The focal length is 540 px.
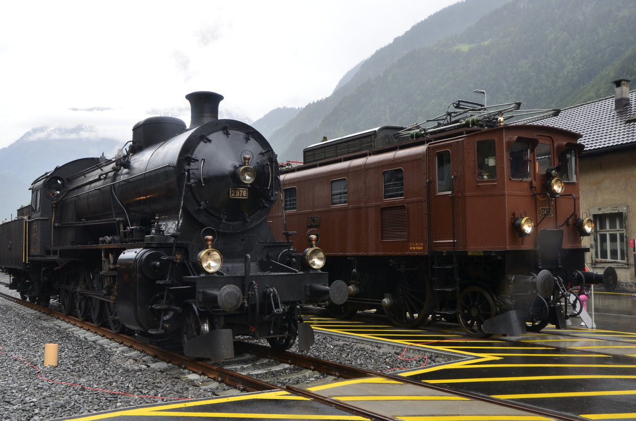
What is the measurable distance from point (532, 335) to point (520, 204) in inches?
98.5

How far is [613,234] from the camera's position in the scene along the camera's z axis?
58.9 ft

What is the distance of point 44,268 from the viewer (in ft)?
43.3

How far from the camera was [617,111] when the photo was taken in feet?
62.7

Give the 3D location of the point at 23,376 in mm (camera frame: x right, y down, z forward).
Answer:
(-3626, 2040, 6656)

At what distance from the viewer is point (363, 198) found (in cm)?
1156

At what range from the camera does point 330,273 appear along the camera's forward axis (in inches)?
517

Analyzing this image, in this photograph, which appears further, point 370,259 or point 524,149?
point 370,259

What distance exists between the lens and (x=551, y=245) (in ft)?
30.7

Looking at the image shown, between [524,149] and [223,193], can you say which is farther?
[524,149]

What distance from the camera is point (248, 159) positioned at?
780 cm

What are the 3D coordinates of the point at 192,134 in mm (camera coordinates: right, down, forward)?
(-1766, -1067, 7582)

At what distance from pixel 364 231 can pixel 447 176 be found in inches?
92.6

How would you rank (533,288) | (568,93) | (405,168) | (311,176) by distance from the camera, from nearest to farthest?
(533,288)
(405,168)
(311,176)
(568,93)

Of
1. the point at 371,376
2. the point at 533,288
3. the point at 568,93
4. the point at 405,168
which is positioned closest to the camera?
the point at 371,376

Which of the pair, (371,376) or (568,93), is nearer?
(371,376)

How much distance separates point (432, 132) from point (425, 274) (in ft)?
9.36

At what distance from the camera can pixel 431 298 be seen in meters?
10.3

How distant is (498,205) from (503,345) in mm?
2296

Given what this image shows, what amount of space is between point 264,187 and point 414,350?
3.28m

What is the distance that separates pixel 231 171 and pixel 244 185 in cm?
27

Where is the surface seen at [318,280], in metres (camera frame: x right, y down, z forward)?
(0.01, 0.98, 7.61)

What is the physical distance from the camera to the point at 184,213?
7.40 metres
